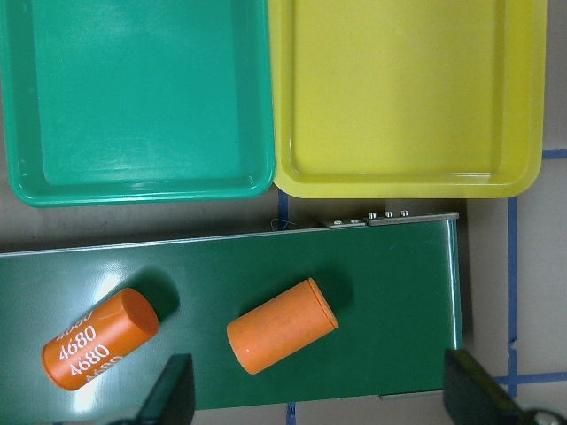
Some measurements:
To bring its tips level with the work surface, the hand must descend 0.264 m.
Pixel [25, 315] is 0.066 m above the work surface.
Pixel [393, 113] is 0.000 m above the work surface.
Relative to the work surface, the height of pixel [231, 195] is 0.033 m.
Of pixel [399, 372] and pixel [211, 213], pixel [399, 372] is higher.
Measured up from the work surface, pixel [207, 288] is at 0.066 m.
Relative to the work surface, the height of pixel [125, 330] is 0.094 m.
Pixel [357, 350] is 0.068 m above the work surface.
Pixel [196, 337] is 0.066 m above the work surface.
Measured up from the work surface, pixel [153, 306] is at 0.065 m.
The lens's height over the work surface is 0.418 m.
